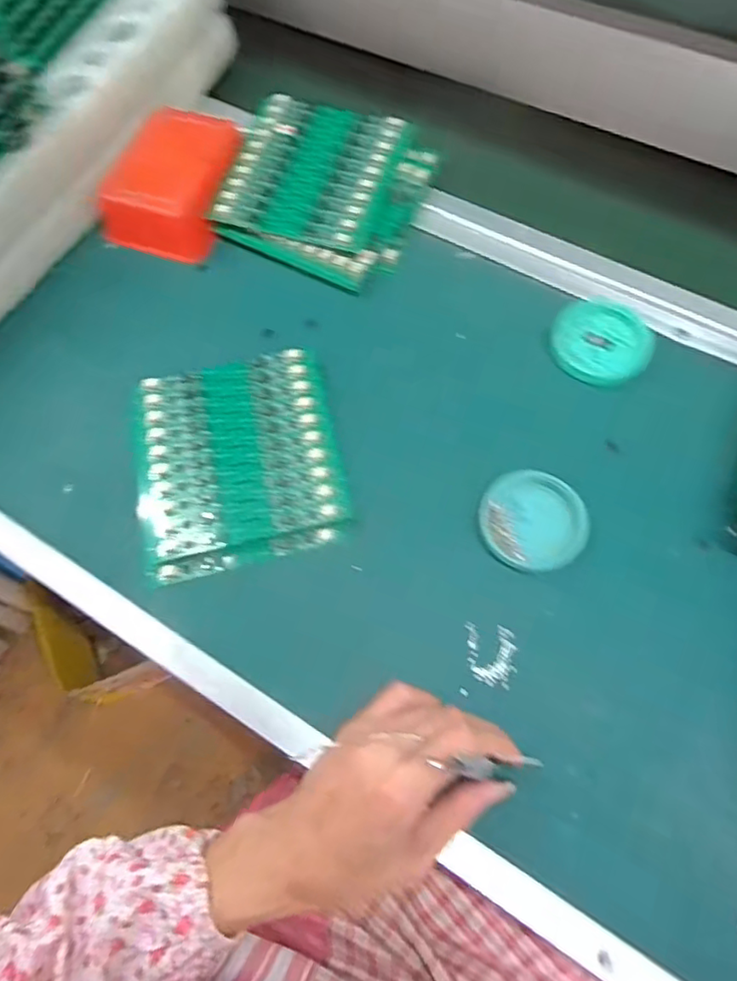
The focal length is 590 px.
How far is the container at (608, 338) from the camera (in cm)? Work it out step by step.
Endpoints: (548, 342), (655, 342)
Real size ~ 7.8 cm
Size in pixels = 655 - 548 = 107 px
Distance = focal length * real size / size in pixels = 590 * 7.8 / 107 = 43.0 cm
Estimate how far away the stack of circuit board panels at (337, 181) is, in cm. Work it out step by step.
Endpoints: (241, 144), (417, 218)
Real size ~ 15.7 cm
Size in pixels = sqrt((417 - 241)**2 + (218 - 144)**2) = 191 px
Distance = focal length * real size / size in pixels = 590 * 15.7 / 191 = 48.5 cm
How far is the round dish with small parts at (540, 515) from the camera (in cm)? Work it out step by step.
Endpoints: (477, 522), (590, 522)
Real size ~ 7.3 cm
Size in pixels = 590 - 477 = 113 px
Distance = focal length * real size / size in pixels = 590 * 7.3 / 113 = 38.1 cm
